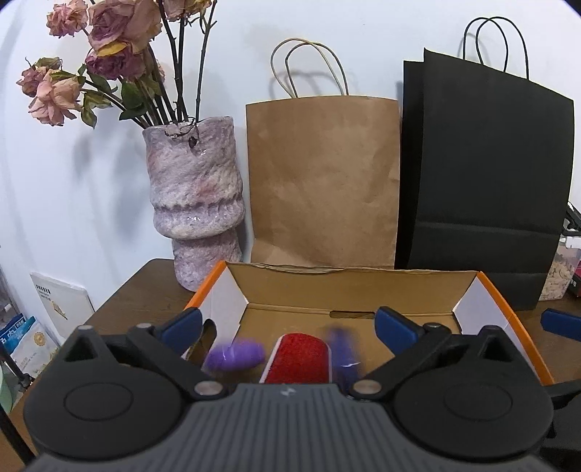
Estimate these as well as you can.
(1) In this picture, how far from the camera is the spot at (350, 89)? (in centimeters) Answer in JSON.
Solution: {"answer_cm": 33.0}
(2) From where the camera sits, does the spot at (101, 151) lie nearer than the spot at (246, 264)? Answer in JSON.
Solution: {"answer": false}
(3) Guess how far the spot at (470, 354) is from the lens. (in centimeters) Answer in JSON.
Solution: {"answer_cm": 6.8}
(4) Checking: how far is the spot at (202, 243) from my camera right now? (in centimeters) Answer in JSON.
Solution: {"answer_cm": 34.9}
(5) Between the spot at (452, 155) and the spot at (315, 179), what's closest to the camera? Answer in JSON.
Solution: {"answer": "spot at (452, 155)"}
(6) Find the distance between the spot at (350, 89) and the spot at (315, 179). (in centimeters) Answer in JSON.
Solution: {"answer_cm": 14.6}
